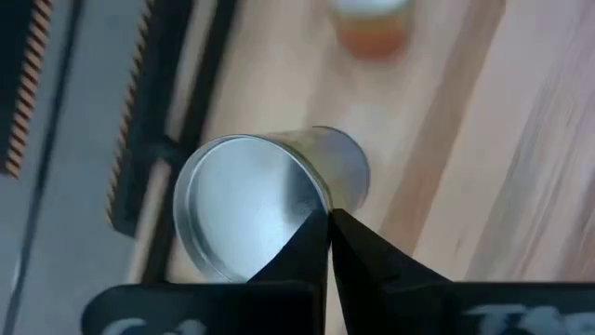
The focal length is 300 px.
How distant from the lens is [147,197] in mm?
315

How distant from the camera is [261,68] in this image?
29.5cm

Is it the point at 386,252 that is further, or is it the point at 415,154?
the point at 415,154

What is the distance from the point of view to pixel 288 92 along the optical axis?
0.288 m

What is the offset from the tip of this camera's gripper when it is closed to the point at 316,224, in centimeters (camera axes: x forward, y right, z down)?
(-1.8, -0.5, -0.3)

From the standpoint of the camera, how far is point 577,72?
226mm

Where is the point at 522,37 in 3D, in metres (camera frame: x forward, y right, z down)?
(0.235, 0.175, -0.105)

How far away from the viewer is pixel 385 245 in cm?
7.7

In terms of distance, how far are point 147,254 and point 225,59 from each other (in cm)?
22.0

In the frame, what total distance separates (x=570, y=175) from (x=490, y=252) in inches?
3.27

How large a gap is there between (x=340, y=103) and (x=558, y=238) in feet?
0.667

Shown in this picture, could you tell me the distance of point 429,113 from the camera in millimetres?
254

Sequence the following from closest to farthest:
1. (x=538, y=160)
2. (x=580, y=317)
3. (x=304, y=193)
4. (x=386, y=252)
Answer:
(x=580, y=317) → (x=386, y=252) → (x=304, y=193) → (x=538, y=160)

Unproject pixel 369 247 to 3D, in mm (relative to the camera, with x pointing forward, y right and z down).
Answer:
(75, 17, 19)

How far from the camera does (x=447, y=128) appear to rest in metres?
0.251

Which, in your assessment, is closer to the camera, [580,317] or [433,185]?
[580,317]

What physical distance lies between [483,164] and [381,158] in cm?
8.1

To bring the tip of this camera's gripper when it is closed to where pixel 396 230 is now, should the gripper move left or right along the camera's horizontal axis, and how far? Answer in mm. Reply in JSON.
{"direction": "right", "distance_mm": 74}

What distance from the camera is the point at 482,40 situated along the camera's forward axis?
243mm

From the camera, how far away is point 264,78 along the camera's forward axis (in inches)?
11.60

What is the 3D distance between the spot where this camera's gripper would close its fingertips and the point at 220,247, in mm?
54

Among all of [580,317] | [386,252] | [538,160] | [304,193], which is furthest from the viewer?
[538,160]

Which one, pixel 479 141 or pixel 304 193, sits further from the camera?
pixel 479 141

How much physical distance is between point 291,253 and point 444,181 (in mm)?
219

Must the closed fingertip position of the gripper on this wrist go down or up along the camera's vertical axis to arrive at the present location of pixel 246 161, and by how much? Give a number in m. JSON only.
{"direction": "up", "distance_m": 0.023}

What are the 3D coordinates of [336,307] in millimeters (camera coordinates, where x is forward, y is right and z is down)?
(277, 33, 126)

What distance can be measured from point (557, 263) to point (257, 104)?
28.5cm
